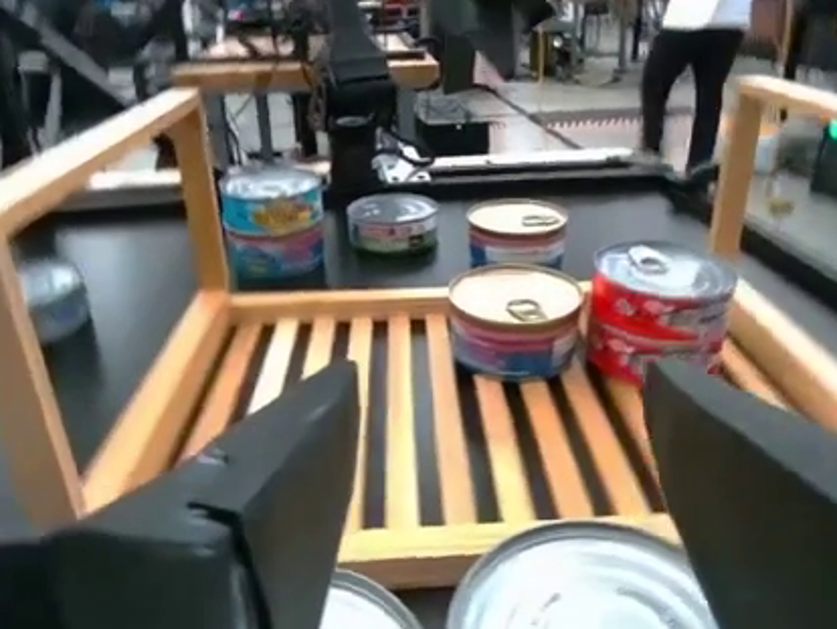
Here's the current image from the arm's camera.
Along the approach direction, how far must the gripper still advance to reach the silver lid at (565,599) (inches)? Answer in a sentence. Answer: The silver lid at (565,599) lies ahead of the gripper tips, along the gripper axis, by 2.1in.
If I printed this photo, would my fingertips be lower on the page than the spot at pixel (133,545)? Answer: No.
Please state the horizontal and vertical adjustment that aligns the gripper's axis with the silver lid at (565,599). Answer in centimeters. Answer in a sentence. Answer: In gripper coordinates, pointing the fingers straight at the silver lid at (565,599) calls for a shift of 3.0cm to the right and 10.0cm down.
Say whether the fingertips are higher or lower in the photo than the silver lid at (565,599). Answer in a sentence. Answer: In the photo, the fingertips appear higher than the silver lid at (565,599).
